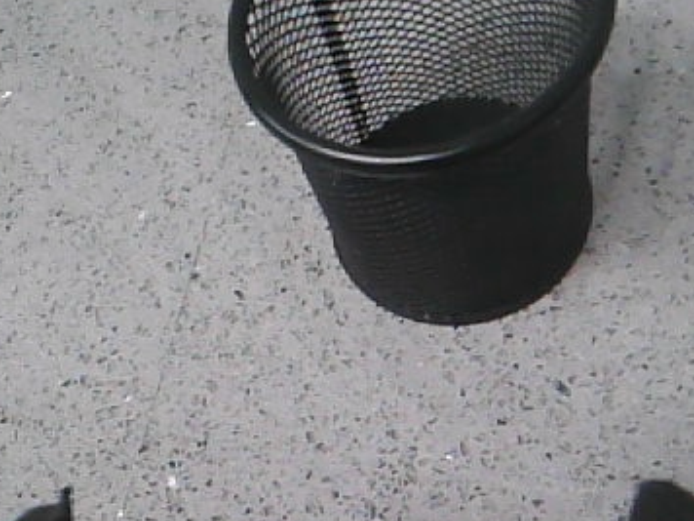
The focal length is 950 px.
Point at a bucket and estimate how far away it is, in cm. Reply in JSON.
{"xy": [435, 90], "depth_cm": 30.9}
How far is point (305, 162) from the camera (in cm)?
23.2
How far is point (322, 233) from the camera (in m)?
0.312
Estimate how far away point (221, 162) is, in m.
0.332
